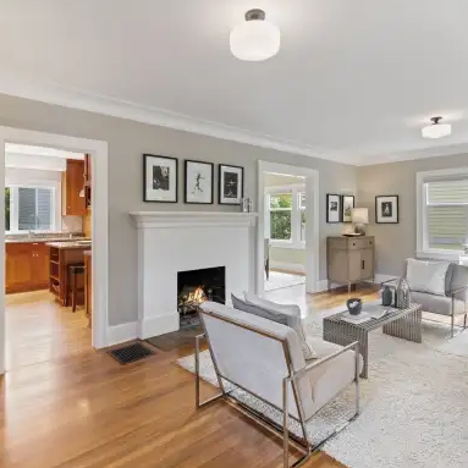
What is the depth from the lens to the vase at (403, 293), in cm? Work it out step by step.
Opposite edges: (403, 278), (403, 308)
Real size across the line of sight ≈ 30.3 cm
Size in pixels = 308 − 278 = 30 px
Focal length ≈ 360 px
Depth = focal length × real size / size in pixels = 360 × 30.3 / 30 = 363.6 cm
